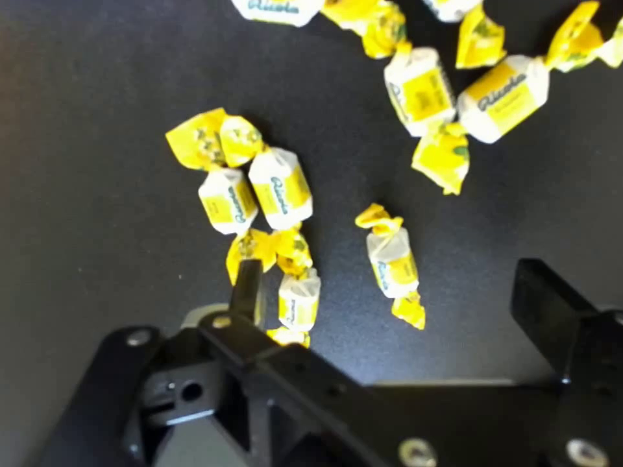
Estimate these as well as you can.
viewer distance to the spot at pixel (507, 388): 9.6 centimetres
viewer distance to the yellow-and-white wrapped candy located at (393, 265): 16.9 centimetres
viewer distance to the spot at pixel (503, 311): 19.1 centimetres
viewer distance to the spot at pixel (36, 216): 19.4 centimetres
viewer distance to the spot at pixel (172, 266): 19.9 centimetres
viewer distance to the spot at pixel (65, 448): 7.8 centimetres
